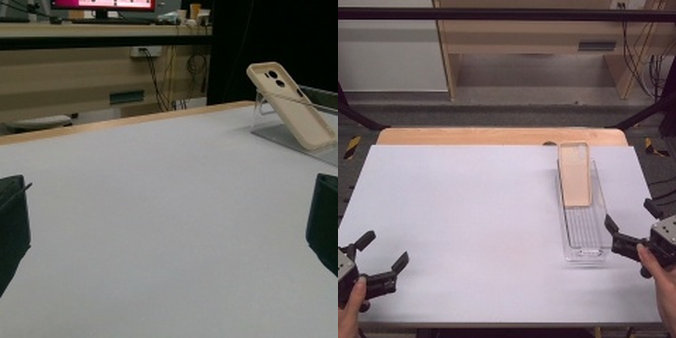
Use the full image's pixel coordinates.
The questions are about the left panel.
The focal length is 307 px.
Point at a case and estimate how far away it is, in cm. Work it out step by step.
Pixel: (292, 106)
Endpoints: (256, 63), (323, 147)
Size in pixels = sqrt((323 - 256)^2 + (147 - 63)^2) = 107 px
Real size: about 17.2 cm
Distance = focal length * real size / size in pixels = 307 * 17.2 / 107 = 49.3 cm
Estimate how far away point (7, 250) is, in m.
0.080
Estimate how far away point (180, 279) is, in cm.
22.6
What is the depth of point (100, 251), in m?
0.251
